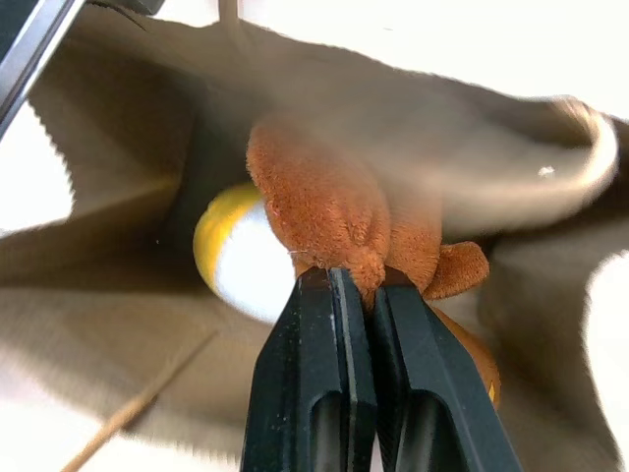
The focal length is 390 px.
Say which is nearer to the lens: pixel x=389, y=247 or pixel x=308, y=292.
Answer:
pixel x=308, y=292
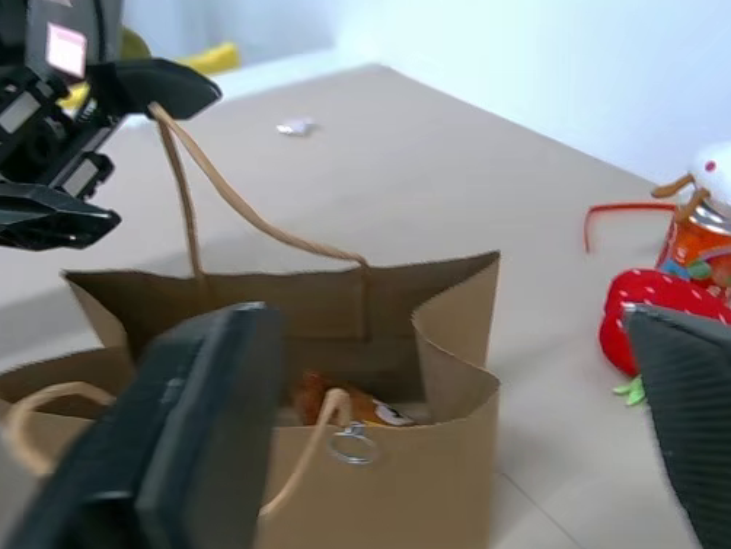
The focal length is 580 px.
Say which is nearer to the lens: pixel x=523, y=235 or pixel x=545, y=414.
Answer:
pixel x=545, y=414
